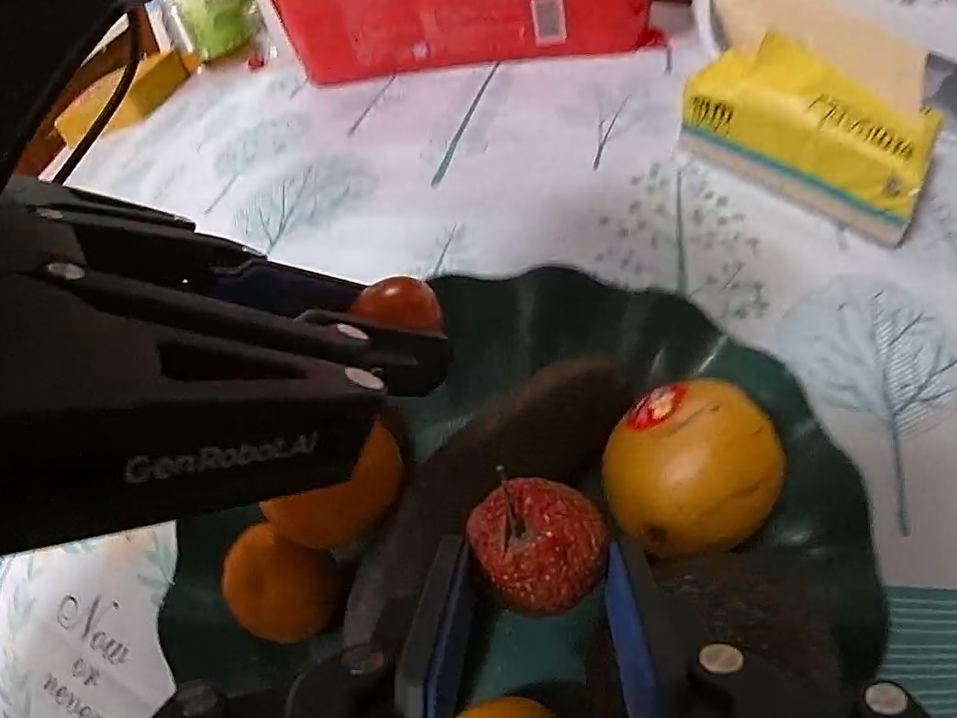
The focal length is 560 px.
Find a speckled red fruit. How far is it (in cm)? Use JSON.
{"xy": [536, 544], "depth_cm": 10.6}
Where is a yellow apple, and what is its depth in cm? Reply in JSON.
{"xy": [692, 464], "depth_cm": 13.9}
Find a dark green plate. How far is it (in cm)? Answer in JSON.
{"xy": [824, 481], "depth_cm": 16.1}
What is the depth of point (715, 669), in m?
0.07
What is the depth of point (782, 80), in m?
0.23
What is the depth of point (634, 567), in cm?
10.2
